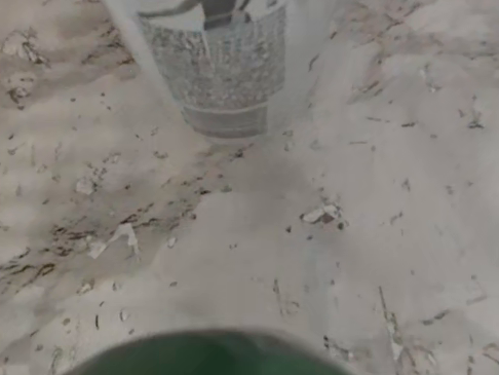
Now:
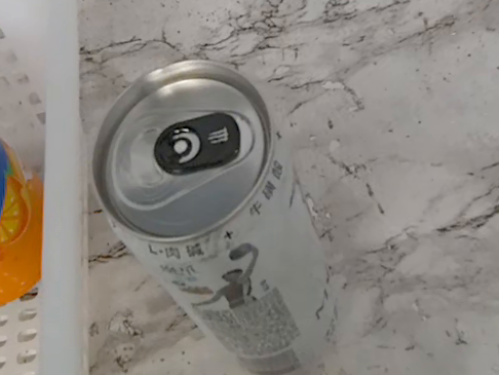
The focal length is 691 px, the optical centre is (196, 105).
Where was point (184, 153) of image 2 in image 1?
out of view
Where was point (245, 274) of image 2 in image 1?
out of view
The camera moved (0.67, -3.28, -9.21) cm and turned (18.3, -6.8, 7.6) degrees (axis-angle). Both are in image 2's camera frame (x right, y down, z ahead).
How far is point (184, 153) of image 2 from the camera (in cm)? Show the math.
Same point in image 1: out of view, so can't triangulate
Depth ≈ 19.4 cm
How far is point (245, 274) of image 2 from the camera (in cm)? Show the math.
Same point in image 1: out of view, so can't triangulate
Depth ≈ 19.9 cm
